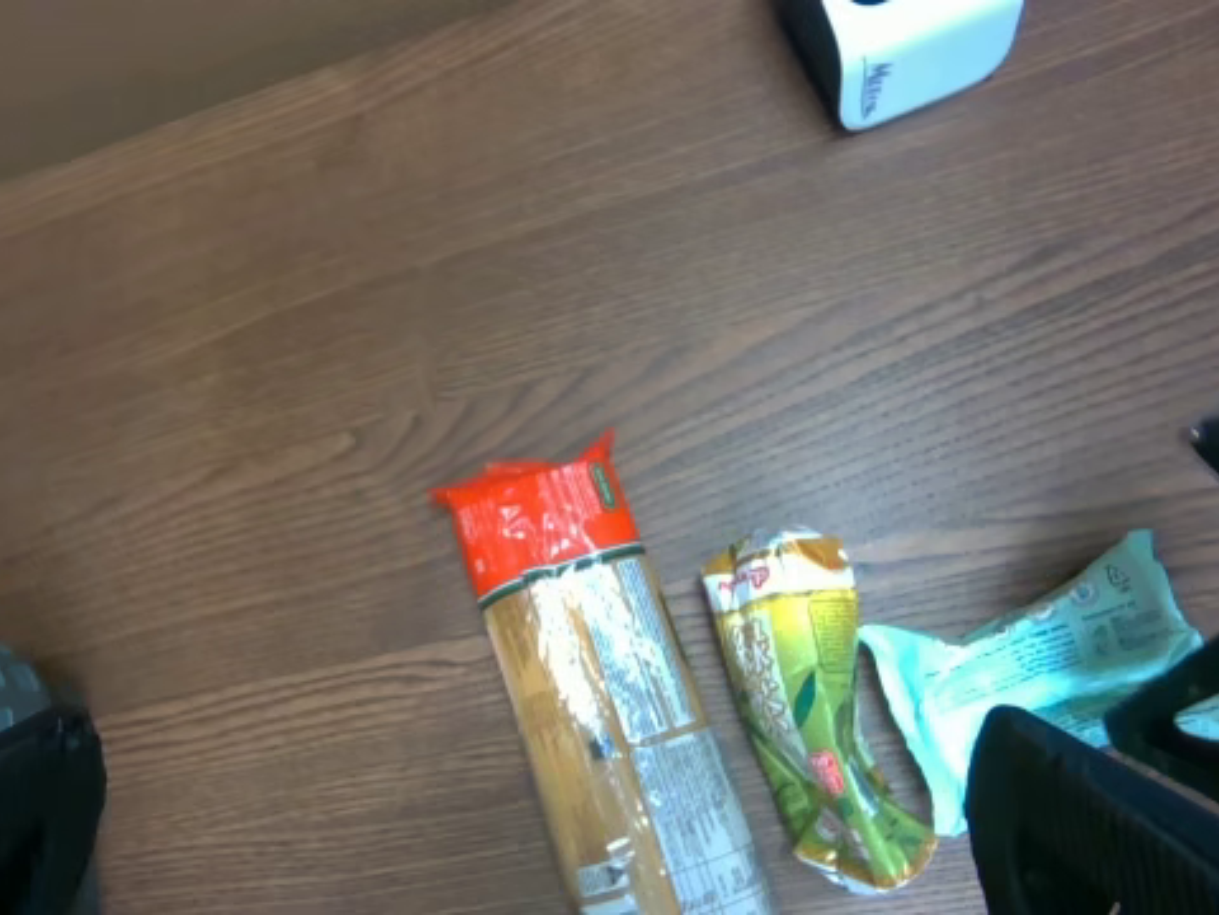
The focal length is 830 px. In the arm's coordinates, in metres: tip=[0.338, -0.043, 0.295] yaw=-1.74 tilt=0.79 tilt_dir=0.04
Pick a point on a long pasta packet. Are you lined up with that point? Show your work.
Long pasta packet: pixel (638, 799)
Going straight down, the gripper lands at: (653, 733)
Gap right in the picture ≈ -0.007 m
Gap up in the picture ≈ -0.026 m
Picture right, in the arm's axes = (cos(yaw), sin(yaw)) = (cos(-1.74), sin(-1.74)) = (-0.168, -0.986)
Picture up, in the arm's axes = (-sin(yaw), cos(yaw)) = (0.986, -0.168)
Move = gap right × picture right + gap up × picture up = -0.007 × (-0.168, -0.986) + (-0.026) × (0.986, -0.168) = (-0.024, 0.011) m
New position = tip + move = (0.338, -0.043) + (-0.024, 0.011) = (0.314, -0.032) m
Distance to move = √((-0.024)² + 0.011²) = 0.026 m
Lined up (within 0.02 m)? 0.026 ≥ 0.02, so no
